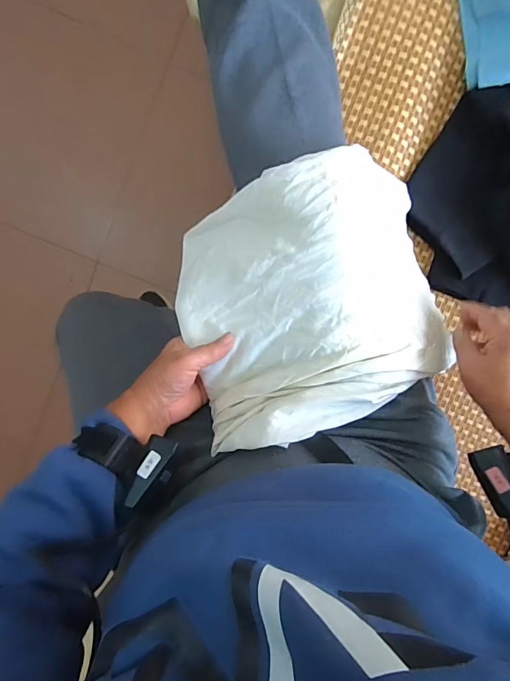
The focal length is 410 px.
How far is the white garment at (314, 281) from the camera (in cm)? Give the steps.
Opposite edges: (263, 171), (342, 426)
True size ≈ 29.1 cm
Size in the image = √((342 - 263)² + (426 - 171)²) = 267 px
Distance = focal length × true size / size in the image = 410 × 29.1 / 267 = 44.7 cm
